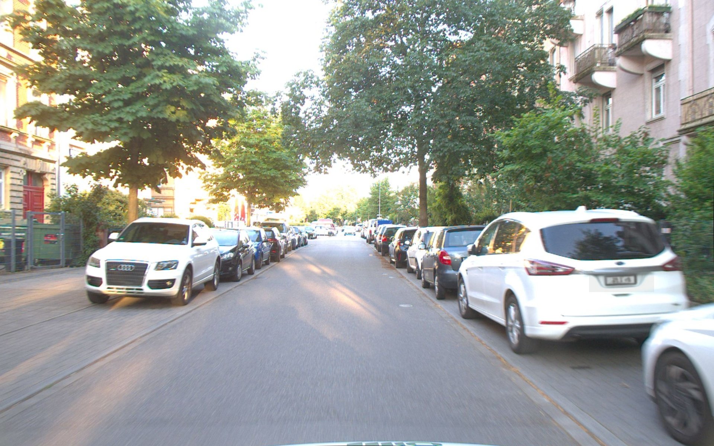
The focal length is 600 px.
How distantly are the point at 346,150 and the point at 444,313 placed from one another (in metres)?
13.6

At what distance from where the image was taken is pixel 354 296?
43.4 feet

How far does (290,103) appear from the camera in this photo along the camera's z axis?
24.3 meters

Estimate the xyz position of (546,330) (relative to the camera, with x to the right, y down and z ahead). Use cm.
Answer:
(200, 116, 656)

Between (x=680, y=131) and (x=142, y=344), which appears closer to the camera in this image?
(x=142, y=344)

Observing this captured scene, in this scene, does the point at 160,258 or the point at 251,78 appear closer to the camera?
the point at 160,258

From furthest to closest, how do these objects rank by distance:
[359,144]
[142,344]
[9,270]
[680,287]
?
[359,144] > [9,270] > [142,344] > [680,287]

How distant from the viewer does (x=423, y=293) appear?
14.2 meters

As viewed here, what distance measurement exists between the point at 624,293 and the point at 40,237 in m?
19.0

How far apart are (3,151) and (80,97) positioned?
13187 mm

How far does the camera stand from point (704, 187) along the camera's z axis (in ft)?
36.9

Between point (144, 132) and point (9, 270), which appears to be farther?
point (9, 270)

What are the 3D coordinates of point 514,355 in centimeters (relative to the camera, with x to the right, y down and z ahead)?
(182, 156, 721)

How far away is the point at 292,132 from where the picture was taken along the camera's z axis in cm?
3033

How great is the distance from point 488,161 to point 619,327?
18303mm

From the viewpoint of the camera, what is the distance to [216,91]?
15.2 metres

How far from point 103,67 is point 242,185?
17.2 m

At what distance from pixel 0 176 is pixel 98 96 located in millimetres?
17259

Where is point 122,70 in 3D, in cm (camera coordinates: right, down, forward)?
(-603, -357, 1507)

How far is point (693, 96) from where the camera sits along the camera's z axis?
66.5 ft

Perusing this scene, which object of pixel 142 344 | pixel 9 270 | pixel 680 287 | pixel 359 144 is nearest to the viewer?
pixel 680 287

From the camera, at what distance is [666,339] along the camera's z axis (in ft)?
14.6

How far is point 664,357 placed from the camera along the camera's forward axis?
4.52 m
